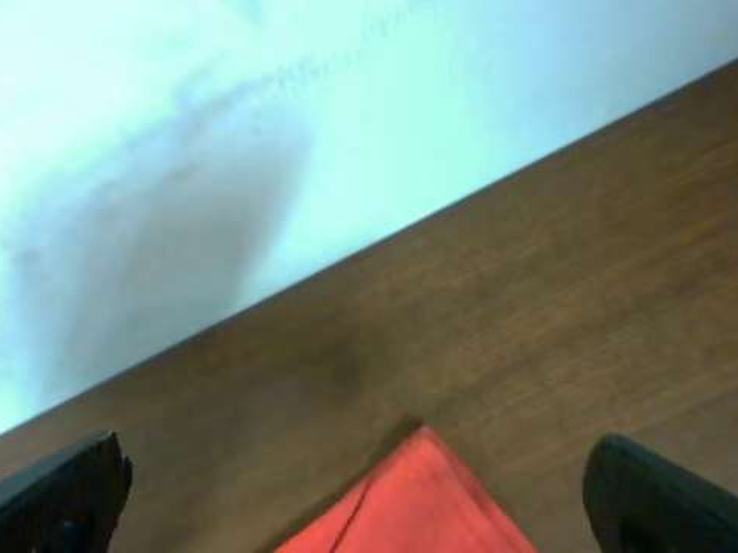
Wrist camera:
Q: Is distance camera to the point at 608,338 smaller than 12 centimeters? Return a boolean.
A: False
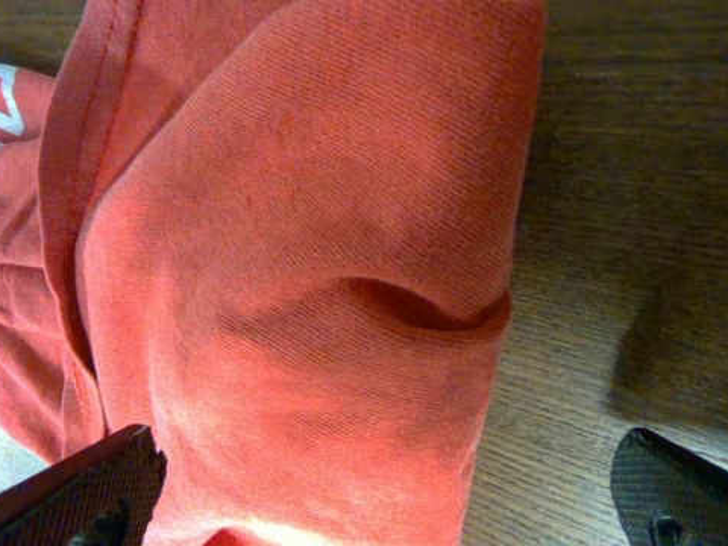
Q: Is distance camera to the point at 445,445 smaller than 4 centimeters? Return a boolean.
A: False
